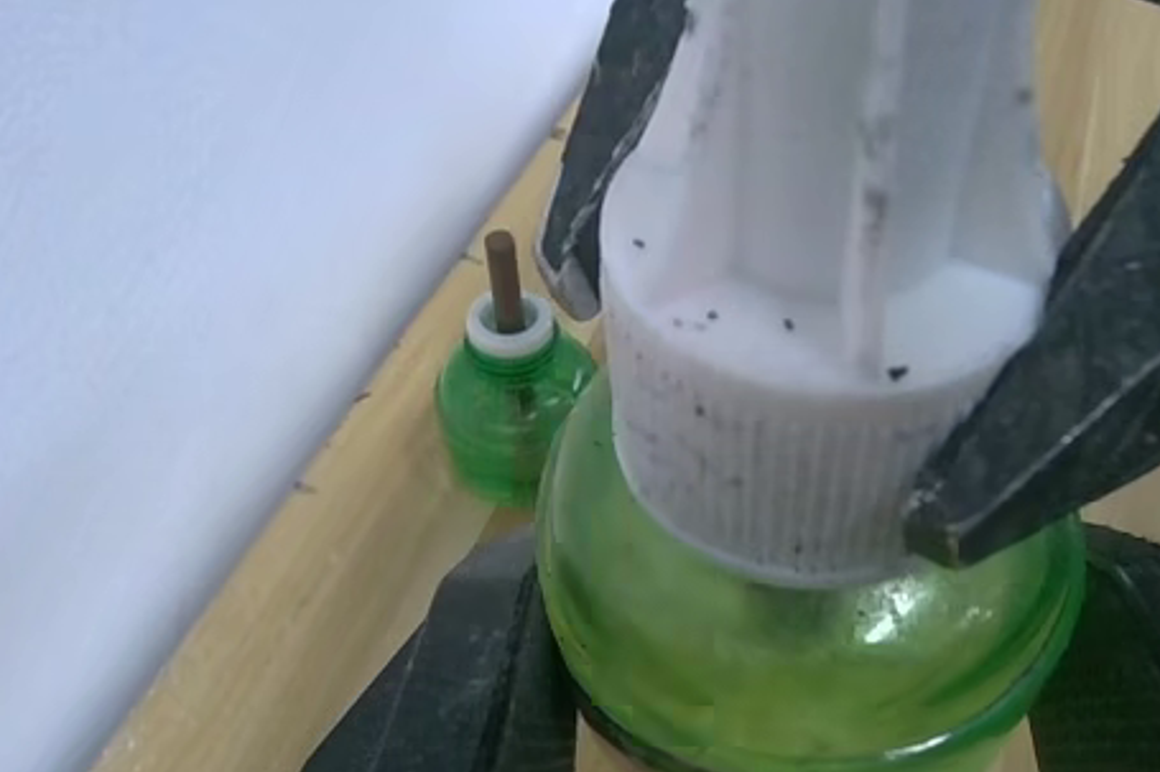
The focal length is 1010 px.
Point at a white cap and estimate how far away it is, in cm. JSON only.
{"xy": [842, 365], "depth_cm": 5.2}
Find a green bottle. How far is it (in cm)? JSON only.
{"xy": [796, 722], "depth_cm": 6.5}
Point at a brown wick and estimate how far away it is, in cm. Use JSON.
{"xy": [500, 245], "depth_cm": 21.9}
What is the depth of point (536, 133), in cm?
36.6
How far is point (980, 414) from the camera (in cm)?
6.1
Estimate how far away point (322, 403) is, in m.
0.292
